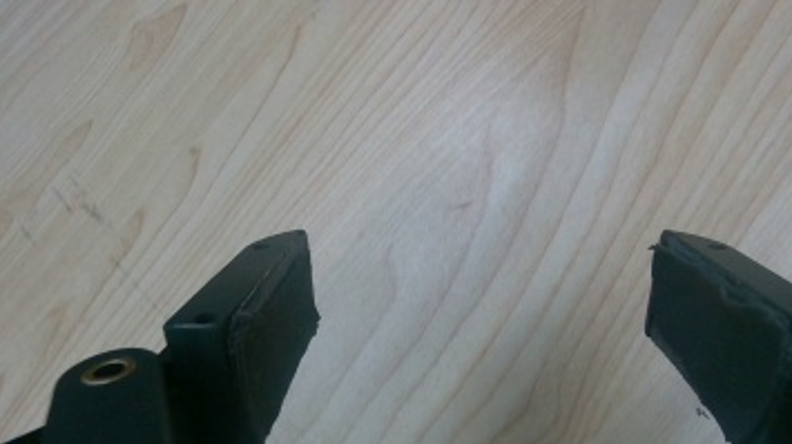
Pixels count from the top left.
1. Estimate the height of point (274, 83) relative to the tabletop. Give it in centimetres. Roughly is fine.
Approx. 0cm.
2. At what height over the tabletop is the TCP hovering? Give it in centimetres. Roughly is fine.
Approx. 4cm.
